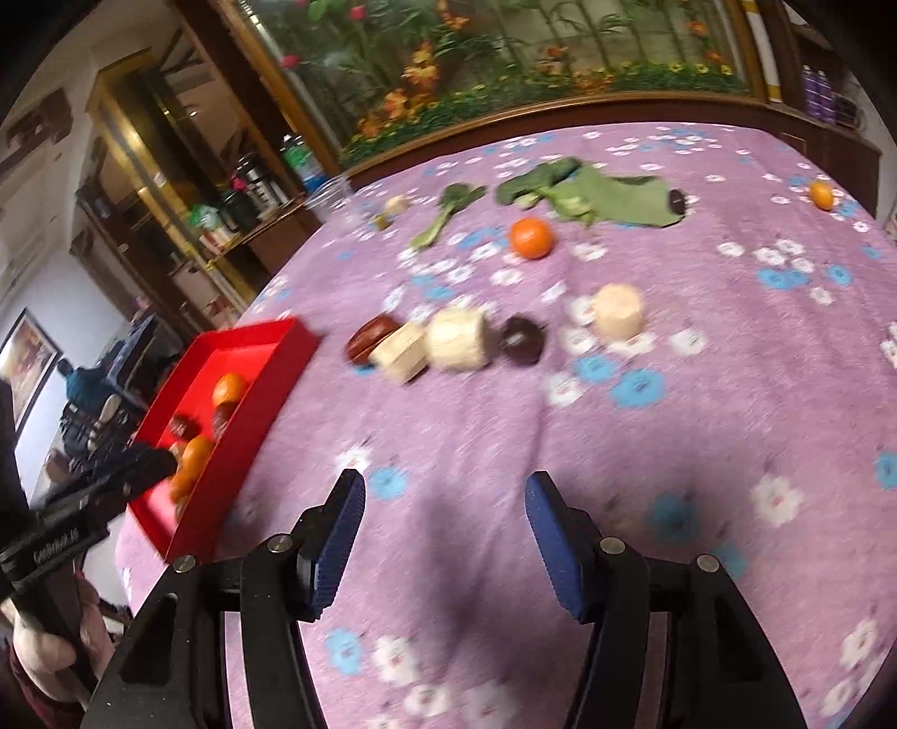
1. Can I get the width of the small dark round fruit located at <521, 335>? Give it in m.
That'd be about 0.024 m.
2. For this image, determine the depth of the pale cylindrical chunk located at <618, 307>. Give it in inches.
6.4 in or so.
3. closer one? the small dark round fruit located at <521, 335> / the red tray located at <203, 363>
The small dark round fruit is closer to the camera.
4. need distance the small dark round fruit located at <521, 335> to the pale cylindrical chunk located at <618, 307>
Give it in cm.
roughly 5.5 cm
